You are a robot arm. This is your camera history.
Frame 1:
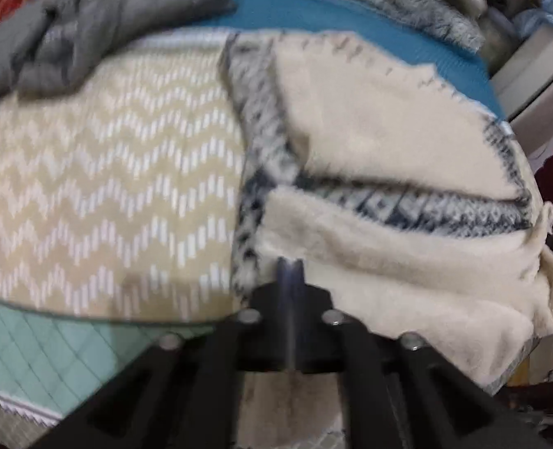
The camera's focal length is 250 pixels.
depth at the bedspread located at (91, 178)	16 centimetres
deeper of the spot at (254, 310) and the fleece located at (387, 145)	the fleece located at (387, 145)
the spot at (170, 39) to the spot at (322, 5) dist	34 centimetres
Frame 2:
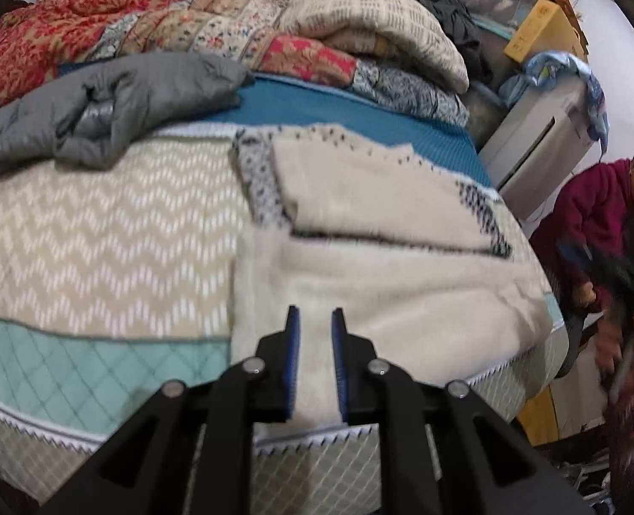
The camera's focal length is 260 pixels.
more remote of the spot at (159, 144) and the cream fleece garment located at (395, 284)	the spot at (159, 144)
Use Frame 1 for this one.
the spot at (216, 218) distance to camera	17 centimetres
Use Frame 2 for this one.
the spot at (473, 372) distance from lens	22 centimetres
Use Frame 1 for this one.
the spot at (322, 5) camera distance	37 centimetres
